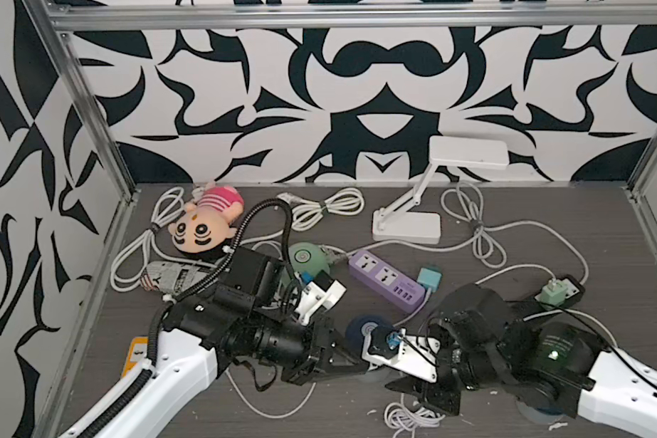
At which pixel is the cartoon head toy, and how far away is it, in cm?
(211, 213), 106.8 cm
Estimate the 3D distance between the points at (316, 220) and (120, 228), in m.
0.446
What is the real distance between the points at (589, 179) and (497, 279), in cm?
51.9
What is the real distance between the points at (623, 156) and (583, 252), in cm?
26.9
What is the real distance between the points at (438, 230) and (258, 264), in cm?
56.3
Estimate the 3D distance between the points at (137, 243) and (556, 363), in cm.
87.0
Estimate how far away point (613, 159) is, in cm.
121.4
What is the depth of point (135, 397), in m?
0.484
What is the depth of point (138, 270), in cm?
105.6
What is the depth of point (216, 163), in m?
1.217
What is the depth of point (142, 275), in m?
1.046
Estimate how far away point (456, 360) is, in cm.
62.4
